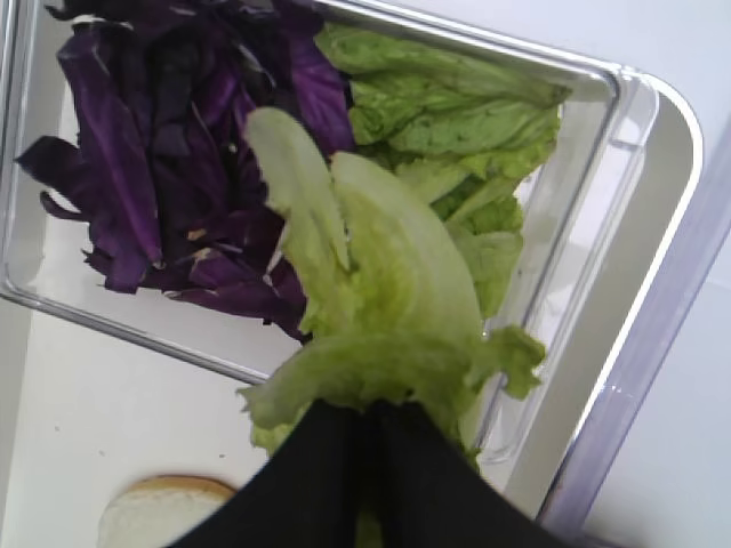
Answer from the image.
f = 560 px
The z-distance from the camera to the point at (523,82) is 18.2cm.
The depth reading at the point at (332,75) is 19.9cm.
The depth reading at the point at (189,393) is 26.2cm.
